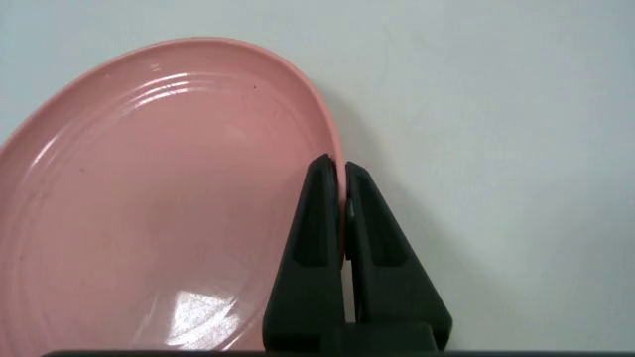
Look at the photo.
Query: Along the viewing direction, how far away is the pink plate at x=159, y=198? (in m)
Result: I'd estimate 0.150 m.
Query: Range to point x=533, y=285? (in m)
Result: It's about 0.113 m away.
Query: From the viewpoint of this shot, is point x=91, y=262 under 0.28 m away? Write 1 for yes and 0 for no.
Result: 1
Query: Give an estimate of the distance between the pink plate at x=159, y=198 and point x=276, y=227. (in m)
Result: roughly 0.058 m
